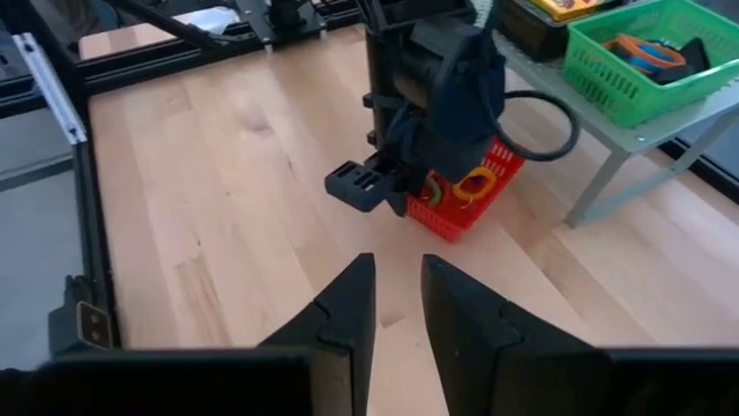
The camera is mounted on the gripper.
depth from camera for the spot at (44, 197)
(Unit: centimeters) Reply in plain English. The camera is separated from the spot at (44, 197) by 50.5cm.
Which is further into the scene, the spot at (245, 170) or the spot at (231, 313)? Reply in plain English. From the camera's viewpoint, the farther of the spot at (245, 170) and the spot at (231, 313) is the spot at (245, 170).
So is the spot at (477, 220) further from the camera than 30cm, would you say? (yes/no) Yes.
Is it the spot at (463, 208) or the spot at (303, 90) that's closer to the camera? Reply in plain English. Between the spot at (463, 208) and the spot at (303, 90), the one that comes first in depth is the spot at (463, 208).
Could you tell me how far apart the spot at (44, 197) and the spot at (477, 220) really are in centimeters? Reply in plain English. A string stretched from the spot at (44, 197) to the spot at (477, 220) would measure 57.6cm.
Along the viewing direction, how far away is the spot at (655, 235) in centimeters? Reply in plain English. In camera coordinates, the spot at (655, 235) has a depth of 44.7cm.
